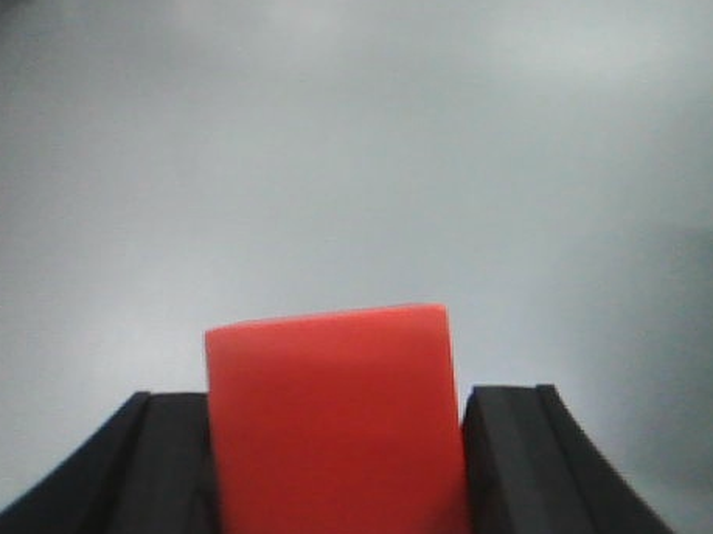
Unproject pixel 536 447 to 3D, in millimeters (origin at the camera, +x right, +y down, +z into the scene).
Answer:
(26, 26, 111)

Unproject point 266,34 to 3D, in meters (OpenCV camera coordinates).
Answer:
(-0.184, -0.474, 1.558)

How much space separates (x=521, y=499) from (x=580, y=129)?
146.2 cm

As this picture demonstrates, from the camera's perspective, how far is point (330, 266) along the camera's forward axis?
1.296m

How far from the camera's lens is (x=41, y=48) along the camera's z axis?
150.1cm

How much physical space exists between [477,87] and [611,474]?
57.99 inches

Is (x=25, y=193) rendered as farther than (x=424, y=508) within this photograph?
Yes

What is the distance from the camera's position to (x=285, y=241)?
1316 millimetres

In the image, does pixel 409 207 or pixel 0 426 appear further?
pixel 409 207

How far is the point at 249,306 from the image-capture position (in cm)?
125.0

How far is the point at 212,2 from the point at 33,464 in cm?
98.4

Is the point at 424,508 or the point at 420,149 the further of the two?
the point at 420,149

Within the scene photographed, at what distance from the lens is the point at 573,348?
49.28 inches

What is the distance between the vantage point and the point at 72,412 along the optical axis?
1.144m

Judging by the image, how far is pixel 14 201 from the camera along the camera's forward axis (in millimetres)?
1324

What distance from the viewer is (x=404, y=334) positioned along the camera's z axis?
0.388 feet

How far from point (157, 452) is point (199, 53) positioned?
4.952 ft

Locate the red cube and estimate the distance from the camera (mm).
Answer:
[334,444], 113 mm
